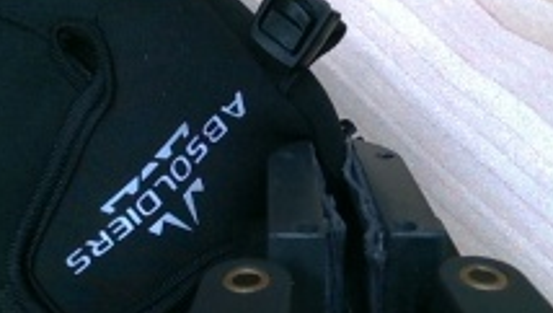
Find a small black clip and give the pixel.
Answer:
(293, 21)

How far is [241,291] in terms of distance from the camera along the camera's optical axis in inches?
2.67

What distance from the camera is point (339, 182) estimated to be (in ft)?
0.339

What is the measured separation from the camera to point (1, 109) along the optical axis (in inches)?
5.30

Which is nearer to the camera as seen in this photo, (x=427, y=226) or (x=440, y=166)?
(x=427, y=226)

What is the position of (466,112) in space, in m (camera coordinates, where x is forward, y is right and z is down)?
(0.155, 0.053, -0.012)

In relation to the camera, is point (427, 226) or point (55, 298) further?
point (55, 298)

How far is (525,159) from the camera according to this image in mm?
151

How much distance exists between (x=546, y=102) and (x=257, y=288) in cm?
11.9

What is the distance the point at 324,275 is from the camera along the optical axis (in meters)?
0.076

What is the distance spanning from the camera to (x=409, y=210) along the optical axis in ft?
0.266

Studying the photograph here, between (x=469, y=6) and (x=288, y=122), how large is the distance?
0.082 meters

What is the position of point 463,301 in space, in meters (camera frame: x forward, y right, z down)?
(0.065, 0.022, 0.017)

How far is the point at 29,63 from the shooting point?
13.7 cm

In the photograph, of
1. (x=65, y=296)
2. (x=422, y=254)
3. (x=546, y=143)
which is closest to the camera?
(x=422, y=254)

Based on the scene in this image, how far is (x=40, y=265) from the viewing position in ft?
0.400
